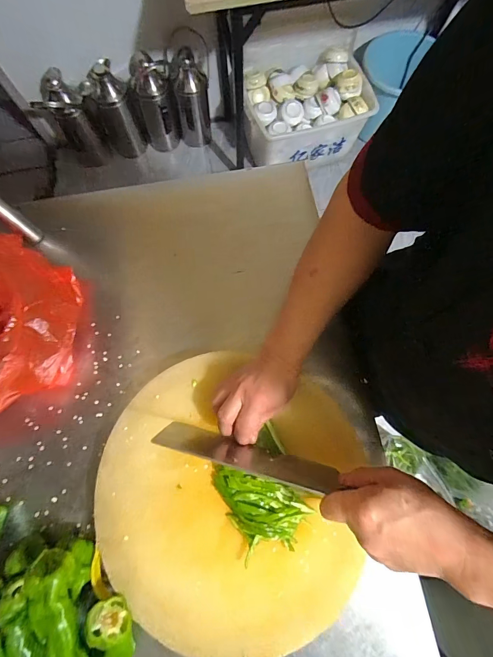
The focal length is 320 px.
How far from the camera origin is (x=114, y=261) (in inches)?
21.04

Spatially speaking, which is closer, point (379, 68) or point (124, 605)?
point (124, 605)

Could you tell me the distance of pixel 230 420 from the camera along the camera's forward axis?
1.369ft

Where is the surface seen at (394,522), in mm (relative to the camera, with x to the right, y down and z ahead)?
(131, 170, 307)

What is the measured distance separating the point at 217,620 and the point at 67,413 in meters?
0.334

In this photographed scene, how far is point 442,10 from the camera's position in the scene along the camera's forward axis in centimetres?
120.5

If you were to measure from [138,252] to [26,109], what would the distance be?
1145 millimetres

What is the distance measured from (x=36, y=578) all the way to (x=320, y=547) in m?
0.336

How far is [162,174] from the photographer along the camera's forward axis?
1.511m

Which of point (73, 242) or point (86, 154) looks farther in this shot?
point (86, 154)

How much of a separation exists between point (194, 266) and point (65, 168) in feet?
4.293

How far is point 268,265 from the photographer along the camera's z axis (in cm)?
54.1

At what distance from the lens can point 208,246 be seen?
543mm

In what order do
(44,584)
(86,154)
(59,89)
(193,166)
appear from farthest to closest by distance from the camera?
1. (193,166)
2. (86,154)
3. (59,89)
4. (44,584)

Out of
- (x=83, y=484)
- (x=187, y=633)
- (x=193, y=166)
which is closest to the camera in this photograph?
(x=187, y=633)

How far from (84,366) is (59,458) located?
5.32 inches

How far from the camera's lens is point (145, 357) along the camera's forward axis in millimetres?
510

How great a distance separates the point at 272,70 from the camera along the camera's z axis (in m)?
1.222

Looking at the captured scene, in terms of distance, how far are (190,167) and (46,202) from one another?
1.128 metres

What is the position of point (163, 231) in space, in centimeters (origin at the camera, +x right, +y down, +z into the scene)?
(-14.5, -17.2, 53.3)

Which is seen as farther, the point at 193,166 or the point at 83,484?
the point at 193,166

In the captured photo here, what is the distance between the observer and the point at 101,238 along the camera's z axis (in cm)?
54.2

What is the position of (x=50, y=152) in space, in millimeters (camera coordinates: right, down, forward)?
(-896, -809, 1353)
